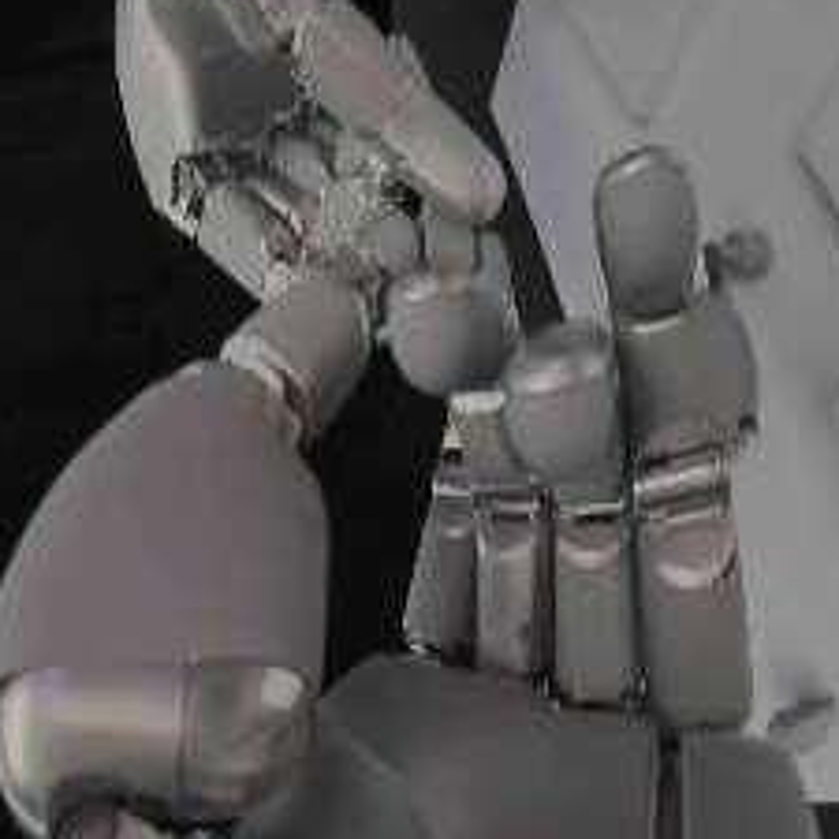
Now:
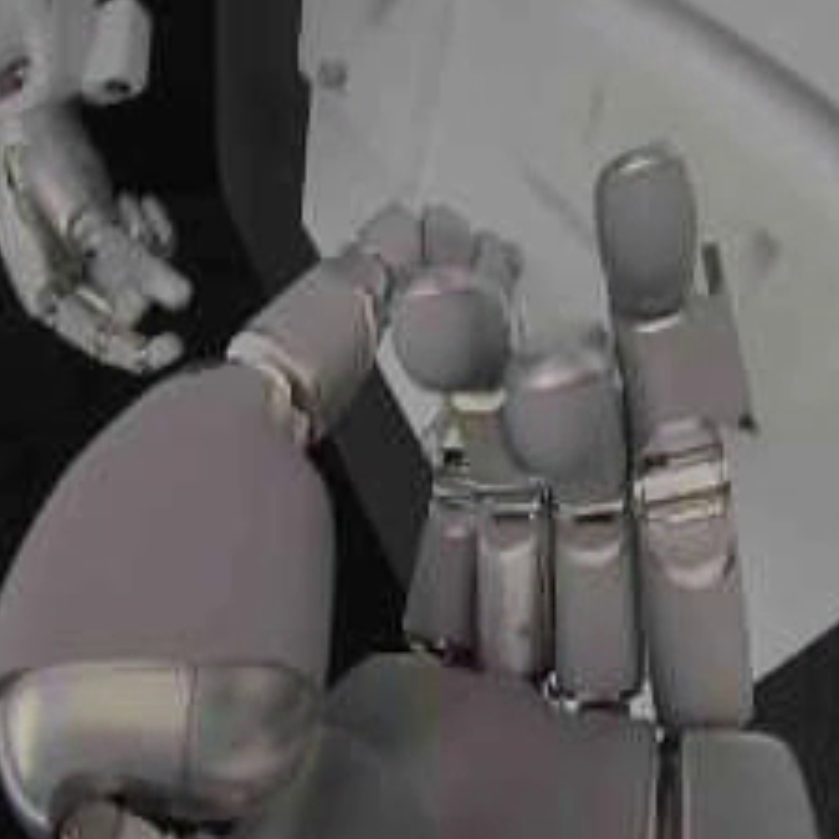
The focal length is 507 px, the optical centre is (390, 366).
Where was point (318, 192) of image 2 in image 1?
[521, 88]
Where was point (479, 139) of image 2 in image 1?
[745, 101]
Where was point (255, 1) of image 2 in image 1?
out of view
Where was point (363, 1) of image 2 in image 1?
out of view
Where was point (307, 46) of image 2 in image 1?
out of view
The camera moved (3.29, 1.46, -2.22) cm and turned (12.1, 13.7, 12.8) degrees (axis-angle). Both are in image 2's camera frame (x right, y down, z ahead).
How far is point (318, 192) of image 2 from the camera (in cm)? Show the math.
Same point in image 1: (521, 88)
Lens distortion: too large to triangulate
Estimated depth ≈ 38.0 cm
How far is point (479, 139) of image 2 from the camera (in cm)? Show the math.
Same point in image 1: (745, 101)
Lens distortion: too large to triangulate
Estimated depth ≈ 20.6 cm
